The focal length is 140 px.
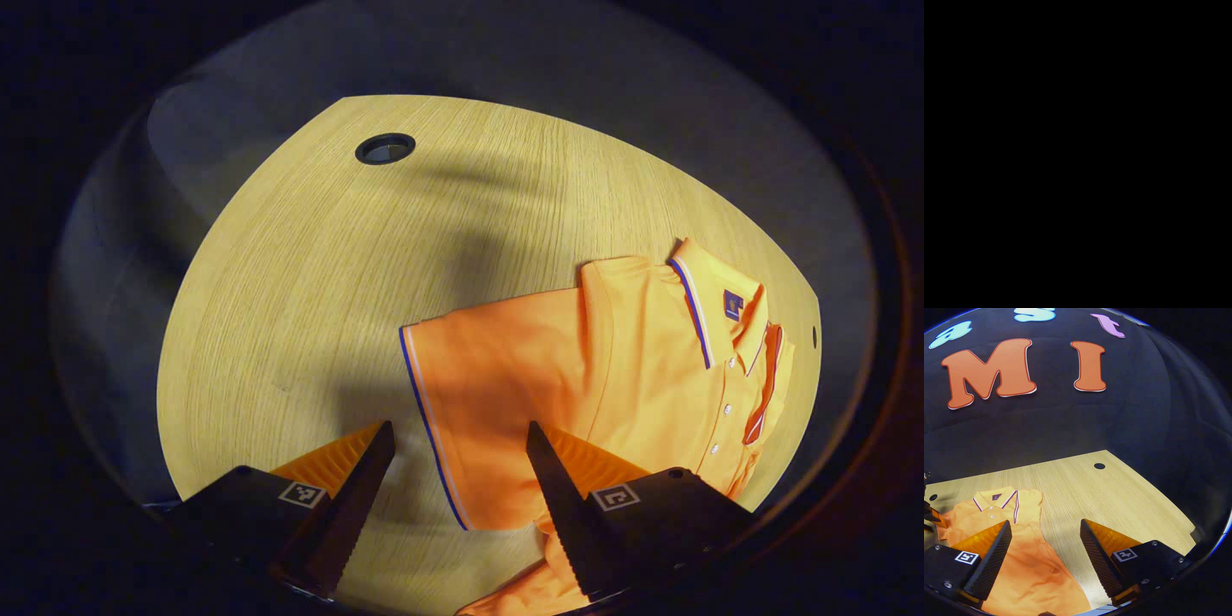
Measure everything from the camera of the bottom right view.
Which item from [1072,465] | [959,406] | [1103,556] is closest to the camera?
[1103,556]

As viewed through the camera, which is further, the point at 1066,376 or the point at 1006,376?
the point at 1066,376

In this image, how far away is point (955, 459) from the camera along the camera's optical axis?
0.434m

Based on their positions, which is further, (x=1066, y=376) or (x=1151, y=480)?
(x=1151, y=480)

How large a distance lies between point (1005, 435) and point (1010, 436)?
0.018 metres

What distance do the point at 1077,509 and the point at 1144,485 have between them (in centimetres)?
30.5

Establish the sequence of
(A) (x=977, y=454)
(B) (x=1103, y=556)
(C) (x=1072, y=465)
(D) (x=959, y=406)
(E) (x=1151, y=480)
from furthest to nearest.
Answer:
(E) (x=1151, y=480)
(C) (x=1072, y=465)
(A) (x=977, y=454)
(D) (x=959, y=406)
(B) (x=1103, y=556)

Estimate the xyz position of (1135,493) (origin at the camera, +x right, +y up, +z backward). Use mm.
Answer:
(224, -128, -477)

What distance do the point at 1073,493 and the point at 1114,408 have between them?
49.4 centimetres

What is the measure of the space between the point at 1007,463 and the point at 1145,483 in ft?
2.065

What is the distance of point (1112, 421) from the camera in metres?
0.672

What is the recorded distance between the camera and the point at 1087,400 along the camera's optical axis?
0.543 metres

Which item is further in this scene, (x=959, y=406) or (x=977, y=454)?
(x=977, y=454)

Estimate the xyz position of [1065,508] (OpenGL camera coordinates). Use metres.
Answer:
(-0.033, -0.166, -0.412)

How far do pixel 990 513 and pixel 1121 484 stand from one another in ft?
1.619

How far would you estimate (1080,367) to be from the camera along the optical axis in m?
0.430

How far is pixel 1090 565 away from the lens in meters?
0.240

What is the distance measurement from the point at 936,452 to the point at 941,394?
309 millimetres

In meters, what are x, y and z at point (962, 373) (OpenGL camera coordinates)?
(-0.361, 0.372, -0.246)

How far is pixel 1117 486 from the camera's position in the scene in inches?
20.34

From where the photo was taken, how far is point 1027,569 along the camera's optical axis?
0.207m

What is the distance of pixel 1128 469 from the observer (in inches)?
24.51

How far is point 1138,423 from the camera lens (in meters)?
0.722
